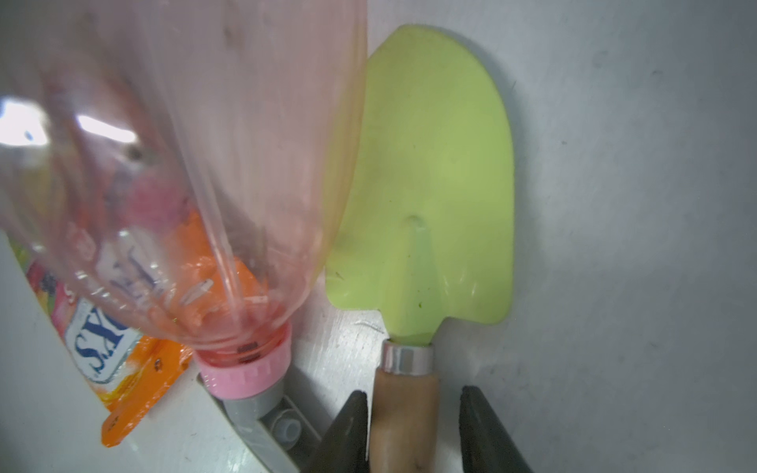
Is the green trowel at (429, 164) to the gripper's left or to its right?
Right
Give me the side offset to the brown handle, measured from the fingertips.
0.3 cm right
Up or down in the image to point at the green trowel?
Up
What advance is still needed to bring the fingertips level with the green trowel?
3.1 cm
